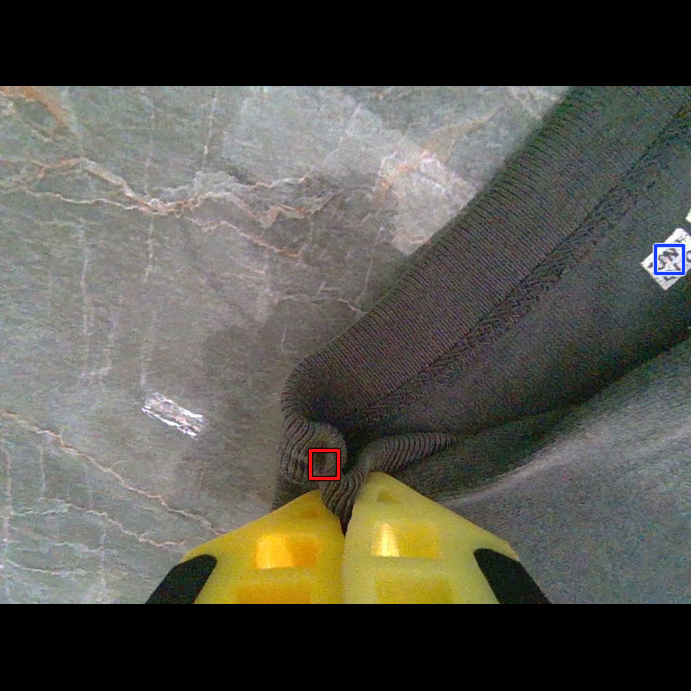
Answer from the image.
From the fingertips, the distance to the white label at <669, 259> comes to 0.08 m.
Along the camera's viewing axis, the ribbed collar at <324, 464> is 0.09 m out.
